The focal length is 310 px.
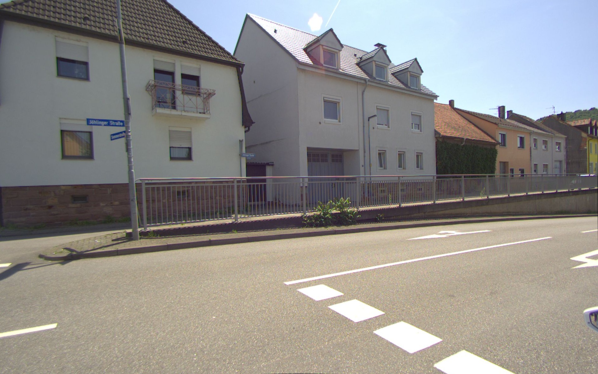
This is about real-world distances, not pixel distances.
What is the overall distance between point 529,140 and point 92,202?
44305mm

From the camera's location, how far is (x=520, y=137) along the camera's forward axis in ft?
118

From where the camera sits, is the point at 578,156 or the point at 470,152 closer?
the point at 470,152

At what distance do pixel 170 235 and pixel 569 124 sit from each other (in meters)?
67.3

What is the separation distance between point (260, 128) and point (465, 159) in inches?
757

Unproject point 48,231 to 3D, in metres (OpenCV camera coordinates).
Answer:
(-7.99, 1.28, 9.68)

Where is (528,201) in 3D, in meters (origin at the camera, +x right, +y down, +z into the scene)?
(15.06, 0.77, 20.37)

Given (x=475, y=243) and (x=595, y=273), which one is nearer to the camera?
(x=595, y=273)

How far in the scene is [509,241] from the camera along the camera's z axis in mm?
8754

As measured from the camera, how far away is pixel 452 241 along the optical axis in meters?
8.65

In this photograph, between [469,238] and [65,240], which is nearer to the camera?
[65,240]

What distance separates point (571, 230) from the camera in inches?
465

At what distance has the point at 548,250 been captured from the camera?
767 centimetres

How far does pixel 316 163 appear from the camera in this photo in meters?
20.1

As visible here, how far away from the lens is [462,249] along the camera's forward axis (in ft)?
24.2

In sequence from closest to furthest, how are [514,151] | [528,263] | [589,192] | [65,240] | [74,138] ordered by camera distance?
[528,263], [65,240], [74,138], [589,192], [514,151]

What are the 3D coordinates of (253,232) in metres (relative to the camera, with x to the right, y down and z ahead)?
(-1.33, 1.15, 8.47)

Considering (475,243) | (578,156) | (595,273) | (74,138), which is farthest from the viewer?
(578,156)

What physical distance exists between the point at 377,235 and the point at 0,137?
41.8 feet

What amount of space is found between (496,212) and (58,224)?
70.4 ft

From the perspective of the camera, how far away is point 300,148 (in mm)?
17348

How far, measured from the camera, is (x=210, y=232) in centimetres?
841

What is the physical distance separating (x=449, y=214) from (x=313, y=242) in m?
10.2
